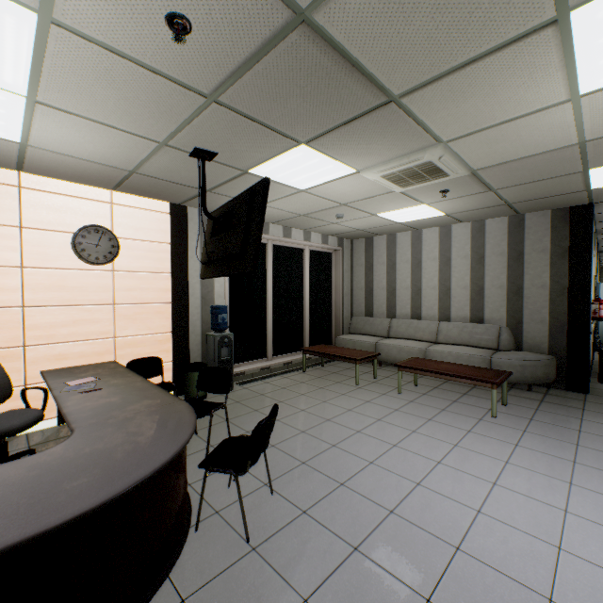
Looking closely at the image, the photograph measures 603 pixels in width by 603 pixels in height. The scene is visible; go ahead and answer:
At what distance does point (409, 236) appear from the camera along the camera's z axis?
7477 millimetres

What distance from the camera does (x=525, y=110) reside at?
252cm

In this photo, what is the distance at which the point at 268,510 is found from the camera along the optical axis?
247 cm

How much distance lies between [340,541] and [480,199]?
509 centimetres

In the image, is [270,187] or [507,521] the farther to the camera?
[270,187]

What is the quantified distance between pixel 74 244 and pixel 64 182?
85cm

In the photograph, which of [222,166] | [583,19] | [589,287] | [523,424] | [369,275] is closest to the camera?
[583,19]

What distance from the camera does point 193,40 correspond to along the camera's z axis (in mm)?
1810

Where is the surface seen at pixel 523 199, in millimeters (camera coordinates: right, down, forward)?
(3619, -1667, 4918)

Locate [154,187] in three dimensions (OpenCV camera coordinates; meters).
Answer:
(-2.09, -1.63, 4.30)

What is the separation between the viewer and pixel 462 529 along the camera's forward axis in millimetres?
2266

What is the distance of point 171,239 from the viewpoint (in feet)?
16.6

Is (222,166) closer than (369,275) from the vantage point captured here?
Yes

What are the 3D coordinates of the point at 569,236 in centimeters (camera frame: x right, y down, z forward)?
(476, -116, 536)

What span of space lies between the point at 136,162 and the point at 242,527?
383 cm

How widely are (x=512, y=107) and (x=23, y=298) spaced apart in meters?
5.64

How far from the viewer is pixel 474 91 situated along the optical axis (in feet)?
7.47

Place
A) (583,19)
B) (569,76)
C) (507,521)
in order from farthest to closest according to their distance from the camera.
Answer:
(507,521)
(569,76)
(583,19)

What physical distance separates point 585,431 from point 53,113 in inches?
264

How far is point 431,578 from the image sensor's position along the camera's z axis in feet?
6.16

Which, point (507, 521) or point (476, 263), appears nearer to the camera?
point (507, 521)

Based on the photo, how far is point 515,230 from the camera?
5.94m

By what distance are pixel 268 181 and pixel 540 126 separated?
8.31ft
